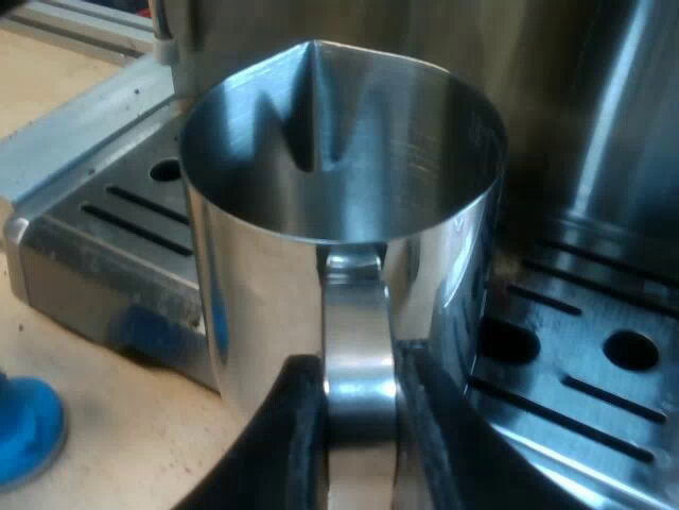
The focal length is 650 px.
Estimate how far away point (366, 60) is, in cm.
20.6
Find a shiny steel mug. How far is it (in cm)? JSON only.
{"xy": [340, 202], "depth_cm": 23.3}
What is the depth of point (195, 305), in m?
0.261
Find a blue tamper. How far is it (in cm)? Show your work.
Pixel: (27, 425)
Edges: (33, 377), (33, 475)
Span in the image = 475 − 377 = 98 px
Physical span ≈ 4.4 cm
Distance = focal length × physical span / span in the image = 650 × 4.4 / 98 = 29.2 cm
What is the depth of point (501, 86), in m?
0.269
